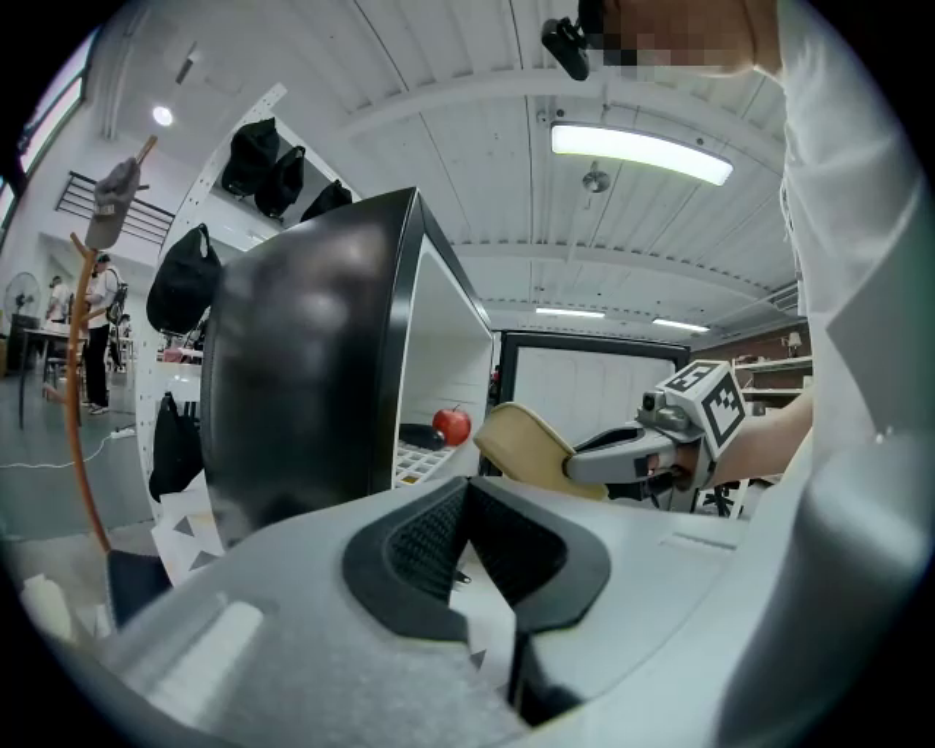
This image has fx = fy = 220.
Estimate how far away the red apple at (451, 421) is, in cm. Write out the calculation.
True size ≈ 7.3 cm
Edge pixels: (442, 410), (465, 438)
Size in the image = sqrt((465 - 442)^2 + (438 - 410)^2) = 36 px
Distance = focal length * true size / size in the image = 220 * 7.3 / 36 = 44.6 cm
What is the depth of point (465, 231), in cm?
246.5
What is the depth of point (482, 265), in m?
3.136
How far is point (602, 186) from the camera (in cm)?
108.0
